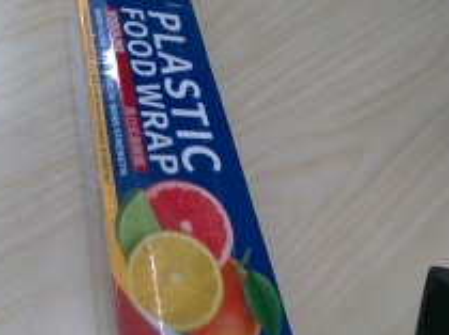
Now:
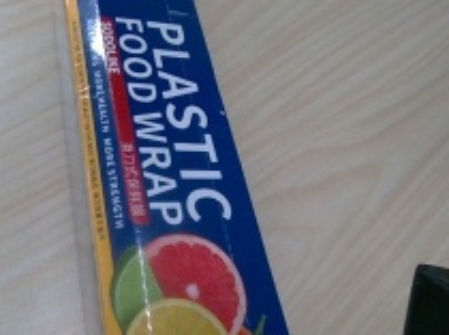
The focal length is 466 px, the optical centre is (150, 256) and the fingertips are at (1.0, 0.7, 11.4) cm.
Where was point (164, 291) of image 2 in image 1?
[162, 225]
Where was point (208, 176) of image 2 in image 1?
[201, 136]
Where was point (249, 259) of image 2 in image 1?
[236, 203]
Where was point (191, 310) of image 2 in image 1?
[185, 241]
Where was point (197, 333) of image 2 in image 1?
[190, 260]
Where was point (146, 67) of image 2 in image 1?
[147, 48]
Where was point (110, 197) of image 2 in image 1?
[115, 150]
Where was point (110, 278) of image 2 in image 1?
[114, 215]
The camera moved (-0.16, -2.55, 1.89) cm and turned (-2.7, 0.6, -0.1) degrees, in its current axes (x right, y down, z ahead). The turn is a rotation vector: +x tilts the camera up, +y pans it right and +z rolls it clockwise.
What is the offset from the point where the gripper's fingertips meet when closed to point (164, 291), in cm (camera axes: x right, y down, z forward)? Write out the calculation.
Same point in image 1: (162, 225)
Lens distortion: small
With the camera's turn undone = (162, 225) rotated by (2.7, -0.6, 0.1) degrees = (157, 203)
Parallax in y = 203 − 291 = -88 px
Pixels from centre = 203 − 256 = -53 px
Depth = (focal length × move down − pixels from centre × move ahead) / parallax = (466 × (-2.55) − (-53) × 1.89) / (-88) = (-1188.3 − (-100.17)) / (-88) = -1088.13 / (-88) = 12.4 cm
Right of the camera = (x − centre x) × depth / focal length = (164 − 150) × 12.4 / 466 = 0.4 cm
Down from the camera = (y − centre y) × depth / focal length = (291 − 256) × 12.4 / 466 = 0.9 cm
From the fingertips = (right, down, depth) − fingertips = (0.4, 0.9, 12.4) − (1.0, 0.7, 11.4) = (-0.6, 0.2, 1.0) cm
Between the fingers? maybe
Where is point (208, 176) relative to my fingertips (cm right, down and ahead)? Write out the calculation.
Same point in image 1: (201, 136)
Lens distortion: small
With the camera's turn undone = (201, 136) rotated by (2.7, -0.6, 0.1) degrees = (197, 113)
Parallax in y = 113 − 176 = -63 px
Pixels from centre = 113 − 256 = -143 px
Depth = (focal length × move down − pixels from centre × move ahead) / parallax = (466 × (-2.55) − (-143) × 1.89) / (-63) = (-1188.3 − (-270.27)) / (-63) = -918.03 / (-63) = 14.6 cm
Right of the camera = (x − centre x) × depth / focal length = (208 − 150) × 14.6 / 466 = 1.8 cm
Down from the camera = (y − centre y) × depth / focal length = (176 − 256) × 14.6 / 466 = -2.5 cm
From the fingertips = (right, down, depth) − fingertips = (1.8, -2.5, 14.6) − (1.0, 0.7, 11.4) = (0.8, -3.2, 3.2) cm
Between the fingers? no
